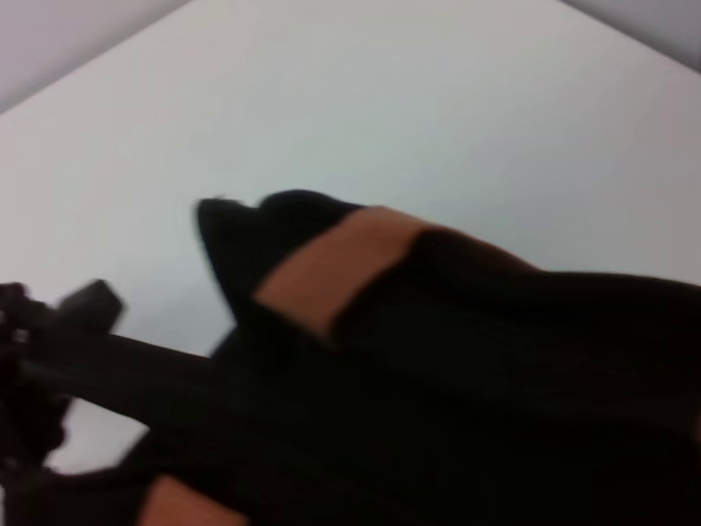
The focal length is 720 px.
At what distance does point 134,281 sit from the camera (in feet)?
1.531

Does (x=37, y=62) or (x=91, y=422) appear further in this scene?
(x=37, y=62)

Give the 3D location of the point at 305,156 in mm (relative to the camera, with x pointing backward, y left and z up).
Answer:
(-496, 31, 73)

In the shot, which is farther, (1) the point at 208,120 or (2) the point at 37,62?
(2) the point at 37,62

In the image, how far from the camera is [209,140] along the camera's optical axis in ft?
1.750

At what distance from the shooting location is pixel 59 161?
56.5cm

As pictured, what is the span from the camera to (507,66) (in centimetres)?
49.6

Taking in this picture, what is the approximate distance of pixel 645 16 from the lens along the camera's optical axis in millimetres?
463

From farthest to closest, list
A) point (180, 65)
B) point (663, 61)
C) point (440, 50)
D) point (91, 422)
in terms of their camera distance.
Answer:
point (180, 65) → point (440, 50) → point (663, 61) → point (91, 422)

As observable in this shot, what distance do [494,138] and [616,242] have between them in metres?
0.112

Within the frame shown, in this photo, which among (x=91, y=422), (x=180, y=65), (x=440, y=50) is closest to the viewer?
(x=91, y=422)

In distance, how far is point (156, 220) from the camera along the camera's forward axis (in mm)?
496

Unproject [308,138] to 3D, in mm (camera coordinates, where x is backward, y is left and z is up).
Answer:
(-506, 30, 87)

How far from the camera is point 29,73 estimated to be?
64.0 centimetres

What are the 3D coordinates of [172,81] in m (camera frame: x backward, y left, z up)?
(-0.591, 0.143, 0.146)

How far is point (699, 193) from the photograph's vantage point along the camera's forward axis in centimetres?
39.1

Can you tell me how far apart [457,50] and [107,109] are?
0.282 metres

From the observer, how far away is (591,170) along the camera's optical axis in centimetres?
42.0

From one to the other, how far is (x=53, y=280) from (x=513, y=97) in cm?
32.6

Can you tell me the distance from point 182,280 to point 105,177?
13.3 cm

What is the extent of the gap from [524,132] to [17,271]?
349mm

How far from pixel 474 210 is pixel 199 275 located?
174 millimetres
